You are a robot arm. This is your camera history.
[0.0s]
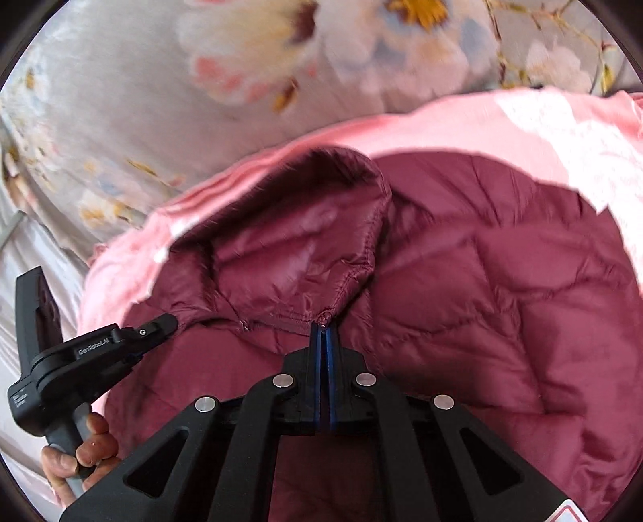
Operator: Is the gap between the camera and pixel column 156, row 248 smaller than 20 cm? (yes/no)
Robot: no
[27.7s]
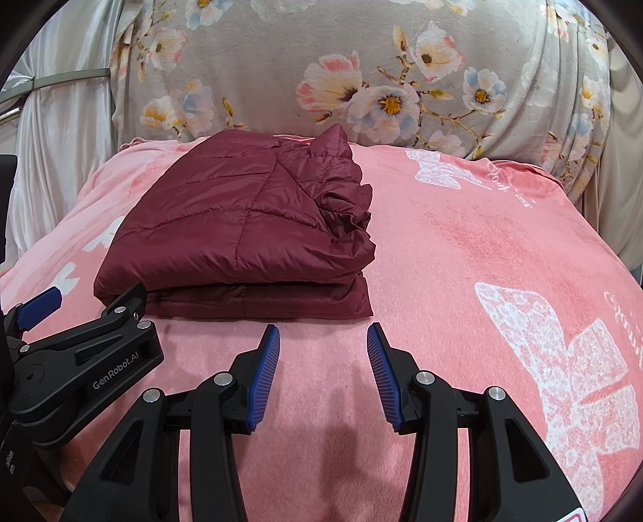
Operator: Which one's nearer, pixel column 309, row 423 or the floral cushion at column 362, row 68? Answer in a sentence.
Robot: In the comparison between pixel column 309, row 423 and the floral cushion at column 362, row 68, the closer to the camera is pixel column 309, row 423.
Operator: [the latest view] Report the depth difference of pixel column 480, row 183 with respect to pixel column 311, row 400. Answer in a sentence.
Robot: The range offset of pixel column 480, row 183 beyond pixel column 311, row 400 is 40.3 cm.
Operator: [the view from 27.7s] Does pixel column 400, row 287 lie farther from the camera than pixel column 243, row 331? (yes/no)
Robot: yes
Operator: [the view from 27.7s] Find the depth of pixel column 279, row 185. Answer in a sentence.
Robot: The photo places pixel column 279, row 185 at a depth of 18.8 cm.
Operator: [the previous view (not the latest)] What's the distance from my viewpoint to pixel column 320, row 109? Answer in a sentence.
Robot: The distance between the camera and pixel column 320, row 109 comes out to 26.5 cm.
